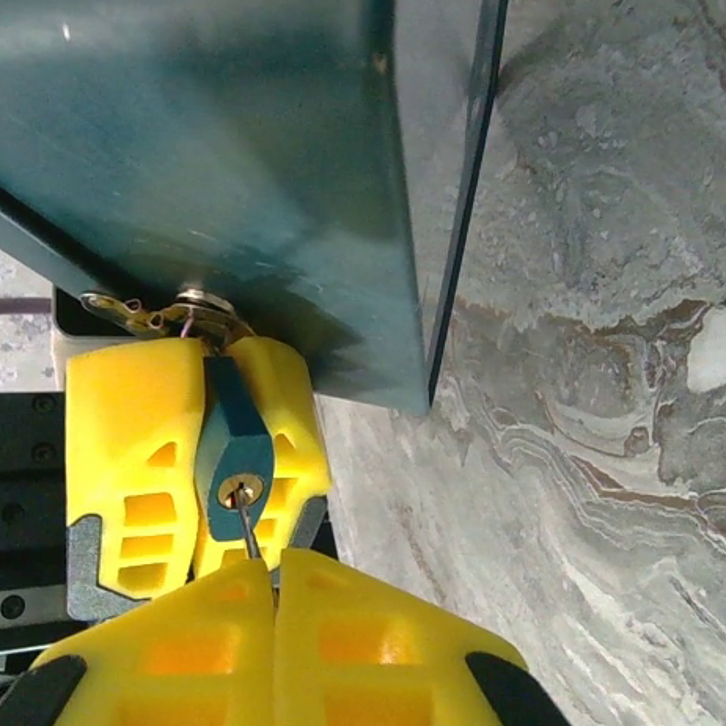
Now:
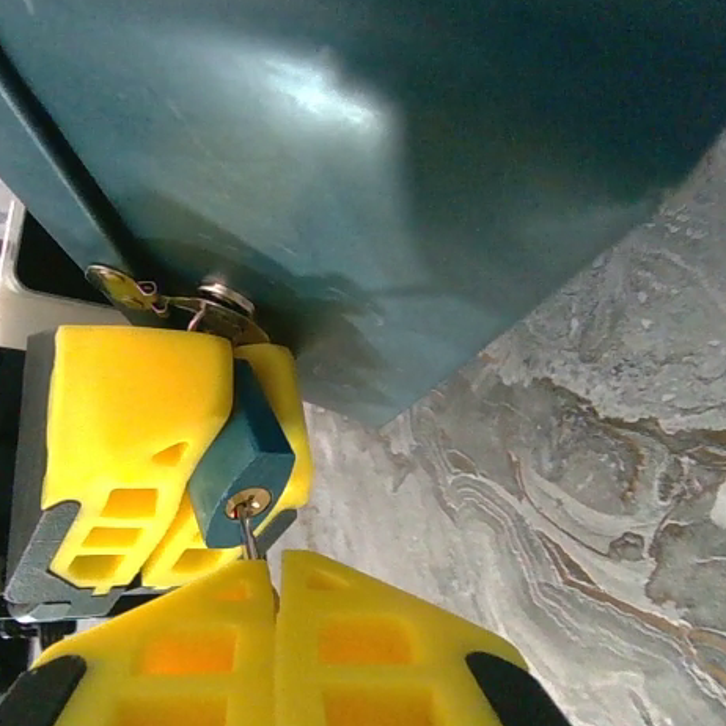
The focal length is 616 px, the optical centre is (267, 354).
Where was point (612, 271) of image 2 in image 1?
[571, 200]
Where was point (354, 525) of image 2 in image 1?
[440, 511]
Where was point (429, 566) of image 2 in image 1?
[501, 525]
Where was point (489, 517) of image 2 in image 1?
[534, 459]
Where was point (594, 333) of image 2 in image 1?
[571, 259]
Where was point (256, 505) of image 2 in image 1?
moved
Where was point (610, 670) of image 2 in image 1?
[650, 563]
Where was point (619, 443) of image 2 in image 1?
[610, 349]
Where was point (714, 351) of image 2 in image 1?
[655, 238]
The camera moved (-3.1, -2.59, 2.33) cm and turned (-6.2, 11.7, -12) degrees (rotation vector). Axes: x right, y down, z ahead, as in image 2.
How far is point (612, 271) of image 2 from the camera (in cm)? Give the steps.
Match in image 1: (571, 200)
Lens distortion: small
Without the rotation = (571, 200) rotated by (6.2, -11.7, 12) degrees = (464, 194)
Parallax in x = 464 - 612 = -148 px
Pixels from centre = 464 - 267 = 197 px
Depth = (focal length * move right - pixels from centre * move ahead) / parallax = (616 * (-3.1) - 197 * 2.33) / (-148) = (-1909.6 - 459.01) / (-148) = -2368.61 / (-148) = 16.0 cm
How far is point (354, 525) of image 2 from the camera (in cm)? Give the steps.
Match in image 1: (440, 511)
Lens distortion: small
Without the rotation = (440, 511) rotated by (6.2, -11.7, 12) degrees = (281, 456)
Parallax in x = 281 - 354 = -73 px
Pixels from centre = 281 - 267 = 14 px
Depth = (focal length * move right - pixels from centre * move ahead) / parallax = (616 * (-3.1) - 14 * 2.33) / (-73) = (-1909.6 - 32.62) / (-73) = -1942.22 / (-73) = 26.6 cm
